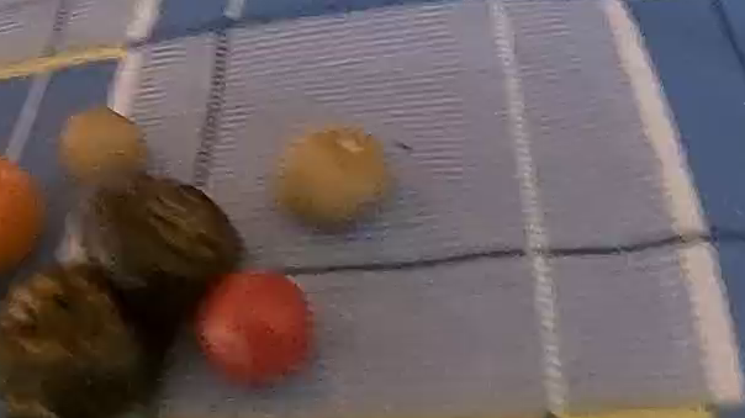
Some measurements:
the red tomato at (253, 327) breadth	2.7 cm
